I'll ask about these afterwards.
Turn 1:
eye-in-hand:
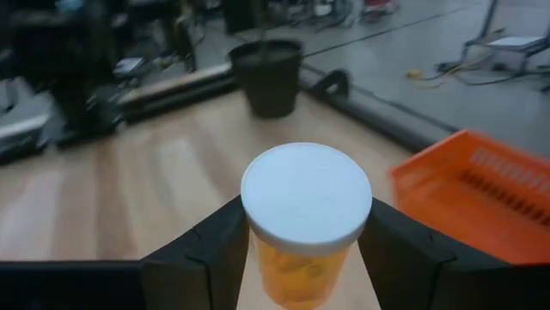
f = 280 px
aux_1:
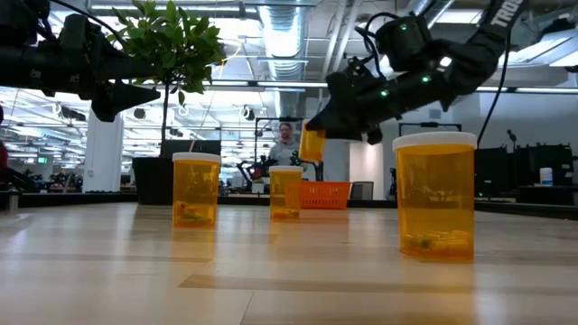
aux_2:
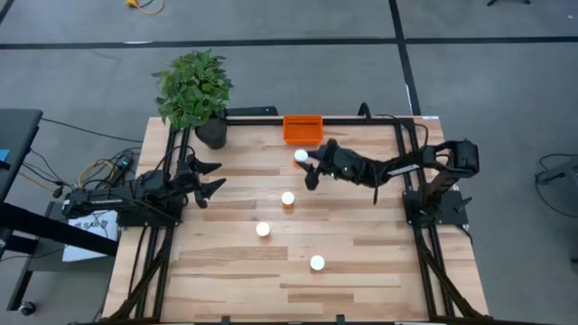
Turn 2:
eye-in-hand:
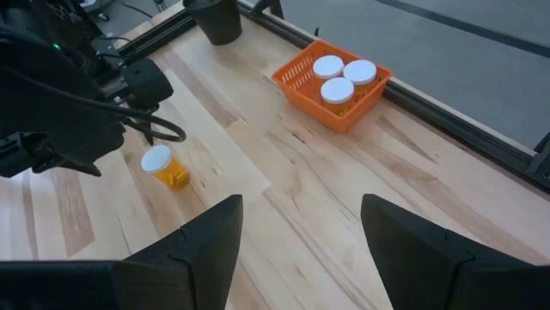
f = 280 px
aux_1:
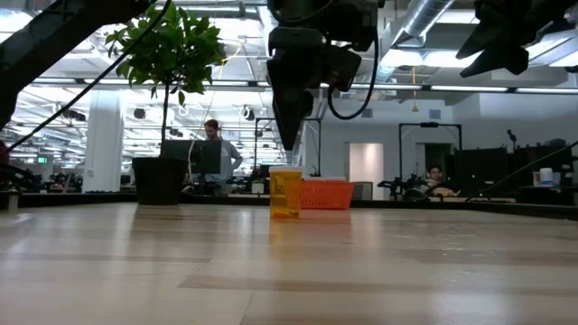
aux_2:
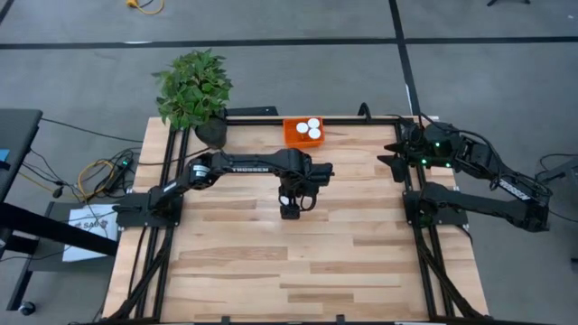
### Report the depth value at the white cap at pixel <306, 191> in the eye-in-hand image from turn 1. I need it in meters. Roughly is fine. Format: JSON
{"result_m": 0.1}

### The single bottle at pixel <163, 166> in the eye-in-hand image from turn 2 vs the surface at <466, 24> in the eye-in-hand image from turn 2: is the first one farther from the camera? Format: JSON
{"result": false}

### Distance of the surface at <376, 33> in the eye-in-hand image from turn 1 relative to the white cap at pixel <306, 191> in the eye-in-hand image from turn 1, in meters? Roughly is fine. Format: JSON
{"result_m": 4.0}

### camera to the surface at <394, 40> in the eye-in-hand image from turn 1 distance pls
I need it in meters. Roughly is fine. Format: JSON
{"result_m": 3.3}

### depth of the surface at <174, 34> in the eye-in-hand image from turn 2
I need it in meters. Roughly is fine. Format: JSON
{"result_m": 0.7}

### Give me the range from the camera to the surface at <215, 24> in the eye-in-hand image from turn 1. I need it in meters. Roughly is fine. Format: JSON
{"result_m": 4.9}

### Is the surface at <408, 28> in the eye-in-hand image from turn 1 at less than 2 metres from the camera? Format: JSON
{"result": false}

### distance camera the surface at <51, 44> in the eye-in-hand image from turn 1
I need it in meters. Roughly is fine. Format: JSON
{"result_m": 0.3}

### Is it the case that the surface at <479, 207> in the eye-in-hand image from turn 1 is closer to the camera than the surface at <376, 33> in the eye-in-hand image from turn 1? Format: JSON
{"result": true}

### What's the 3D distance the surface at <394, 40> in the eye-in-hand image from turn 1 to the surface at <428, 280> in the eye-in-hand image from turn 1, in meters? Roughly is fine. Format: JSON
{"result_m": 3.7}

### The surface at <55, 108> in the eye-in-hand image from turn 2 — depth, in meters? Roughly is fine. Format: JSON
{"result_m": 0.2}

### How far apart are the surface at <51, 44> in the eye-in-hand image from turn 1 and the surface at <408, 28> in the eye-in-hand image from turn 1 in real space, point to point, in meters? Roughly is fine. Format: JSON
{"result_m": 4.1}

